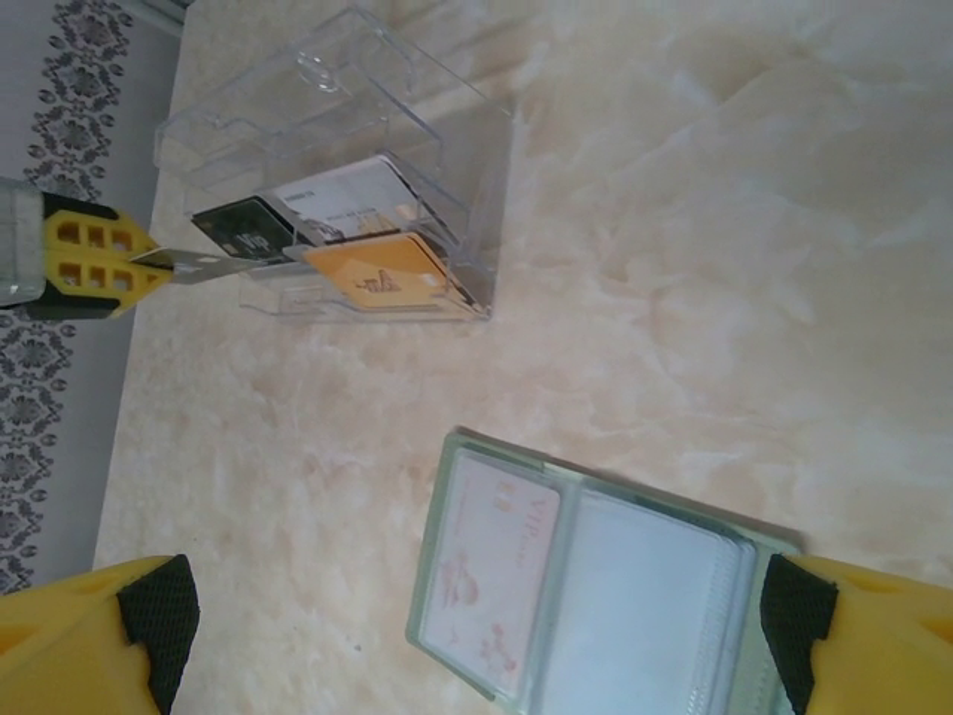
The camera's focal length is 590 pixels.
For this image, determine the depth of the orange-yellow card at pixel x=389, y=271. Roughly is fine. It's 0.28 m away.
how far left or right do the fingers have to go to be in line with the orange-yellow card at pixel x=389, y=271
Roughly is fine. About 0.04 m left.
